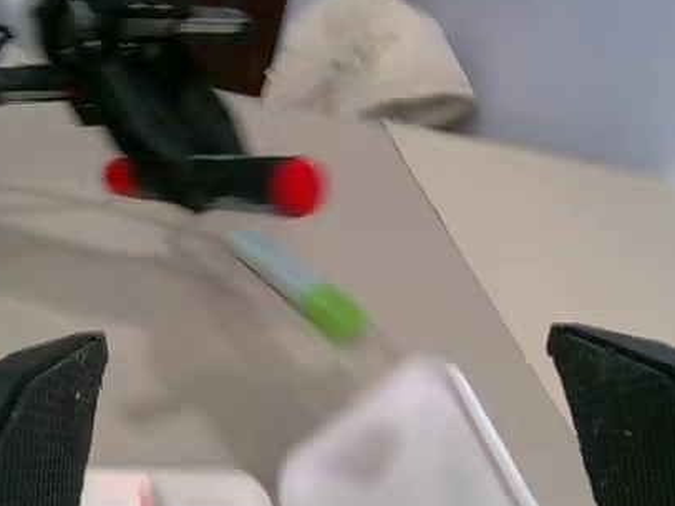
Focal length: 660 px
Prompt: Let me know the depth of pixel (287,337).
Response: 38.2 centimetres

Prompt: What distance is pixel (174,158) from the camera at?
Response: 21.7 centimetres

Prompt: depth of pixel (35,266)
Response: 35.9 centimetres

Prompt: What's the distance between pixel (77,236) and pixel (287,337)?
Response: 14.6 centimetres

